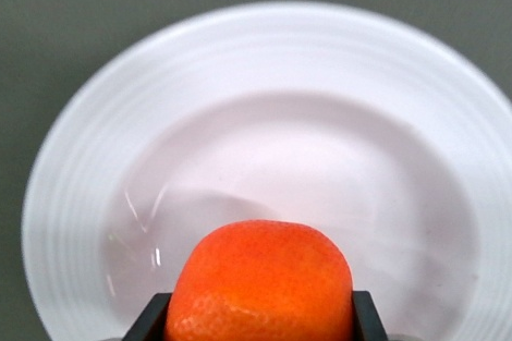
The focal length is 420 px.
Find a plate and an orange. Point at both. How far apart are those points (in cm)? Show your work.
Plate: pixel (326, 116), depth ≈ 17.0 cm
Orange: pixel (258, 339), depth ≈ 12.4 cm
Gap across the image ≈ 7.5 cm
Depth gap = 17.0 − 12.4 = 4.6 cm
Straight-line distance = √(gap across the image² + depth gap²) = √(7.5² + 4.6²) = 8.8 cm
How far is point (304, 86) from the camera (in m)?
0.161
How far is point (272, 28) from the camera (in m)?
0.150
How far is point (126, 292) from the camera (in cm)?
19.1
